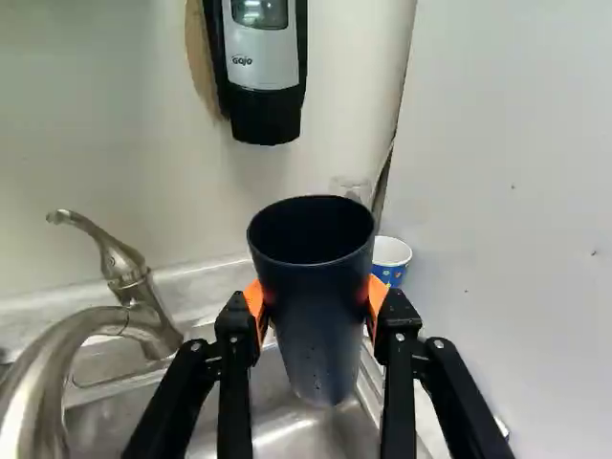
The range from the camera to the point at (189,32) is 27.9 cm.
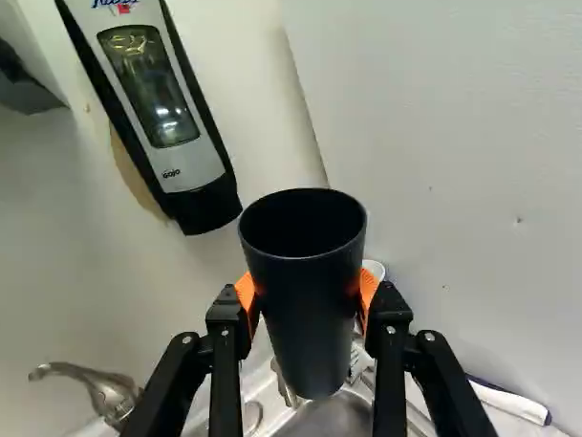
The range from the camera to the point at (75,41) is 25.0 cm.
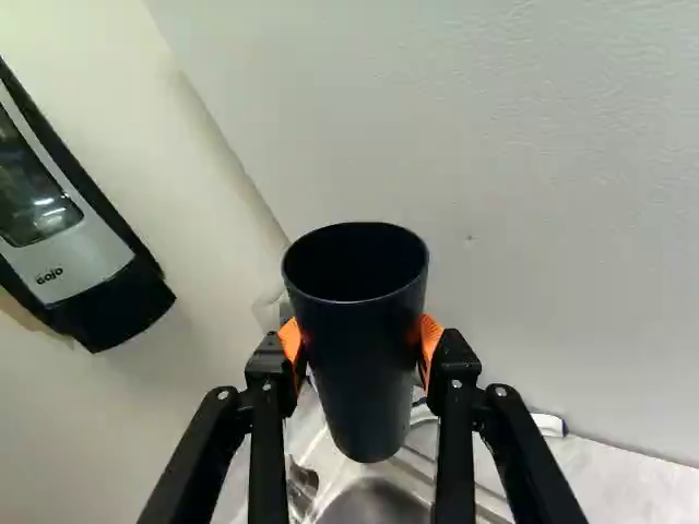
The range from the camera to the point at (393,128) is 21.2 cm.
